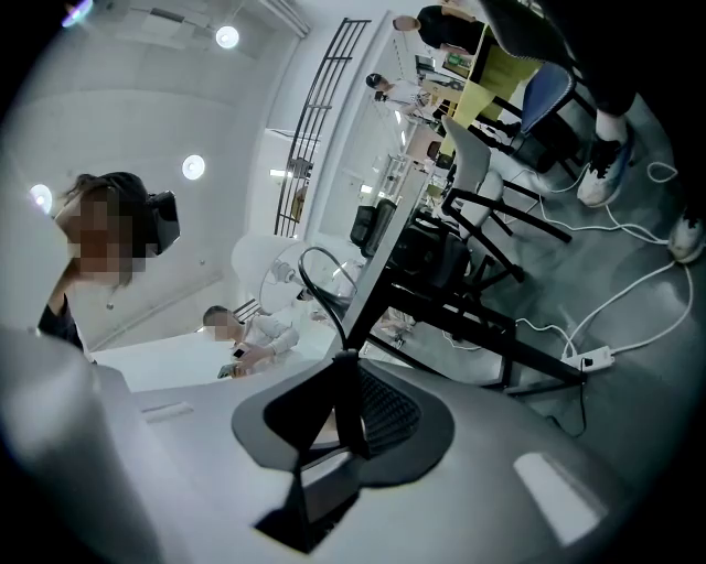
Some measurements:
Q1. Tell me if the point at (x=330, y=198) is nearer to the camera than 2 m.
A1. No.

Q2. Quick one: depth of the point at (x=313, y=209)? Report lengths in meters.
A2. Roughly 3.24 m.

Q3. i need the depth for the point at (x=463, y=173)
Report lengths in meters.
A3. The camera is 0.53 m from the point at (x=463, y=173).

